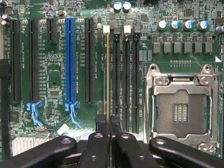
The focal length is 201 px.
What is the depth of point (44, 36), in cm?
21.9
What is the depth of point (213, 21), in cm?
20.6
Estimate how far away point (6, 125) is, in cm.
22.1
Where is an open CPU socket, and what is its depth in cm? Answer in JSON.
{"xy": [179, 109], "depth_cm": 20.9}
